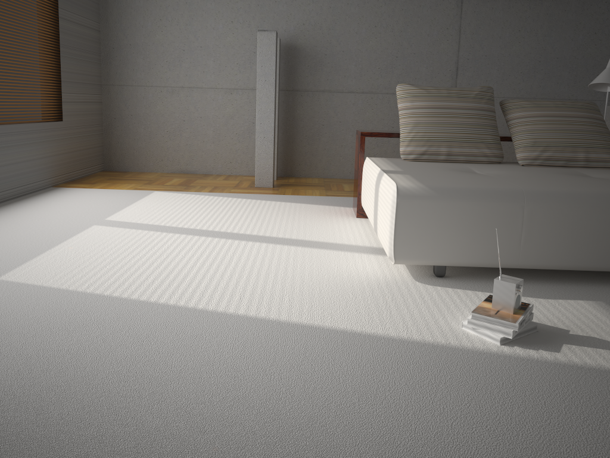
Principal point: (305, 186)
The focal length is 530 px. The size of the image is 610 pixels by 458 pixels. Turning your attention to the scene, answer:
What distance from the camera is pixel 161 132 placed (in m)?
6.70

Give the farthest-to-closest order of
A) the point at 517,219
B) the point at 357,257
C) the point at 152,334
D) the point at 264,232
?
the point at 264,232, the point at 357,257, the point at 517,219, the point at 152,334

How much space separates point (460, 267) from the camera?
3107mm

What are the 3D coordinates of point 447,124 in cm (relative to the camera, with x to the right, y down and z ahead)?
(109, -47, 402)

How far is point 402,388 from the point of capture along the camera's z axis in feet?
5.72

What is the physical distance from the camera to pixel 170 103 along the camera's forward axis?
21.8ft

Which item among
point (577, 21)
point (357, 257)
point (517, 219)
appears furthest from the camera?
point (577, 21)

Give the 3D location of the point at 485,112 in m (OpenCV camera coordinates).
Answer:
(1.40, -0.58, 4.10)

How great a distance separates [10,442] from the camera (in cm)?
141

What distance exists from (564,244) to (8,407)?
2.58m

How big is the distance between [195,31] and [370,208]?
397 cm

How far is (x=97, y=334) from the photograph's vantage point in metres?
2.07

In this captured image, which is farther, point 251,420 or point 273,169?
point 273,169

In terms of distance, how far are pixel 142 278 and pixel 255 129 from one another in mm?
4128

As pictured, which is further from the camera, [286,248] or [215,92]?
[215,92]

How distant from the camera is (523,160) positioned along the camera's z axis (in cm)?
389

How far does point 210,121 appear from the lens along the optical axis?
21.9ft

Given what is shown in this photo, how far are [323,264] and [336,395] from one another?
55.5 inches

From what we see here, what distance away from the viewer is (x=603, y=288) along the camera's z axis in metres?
2.81

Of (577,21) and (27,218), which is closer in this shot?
(27,218)

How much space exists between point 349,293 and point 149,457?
1403 millimetres

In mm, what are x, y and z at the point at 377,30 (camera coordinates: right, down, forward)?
(898, -1920, 6482)

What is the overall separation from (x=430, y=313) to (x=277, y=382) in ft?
3.01
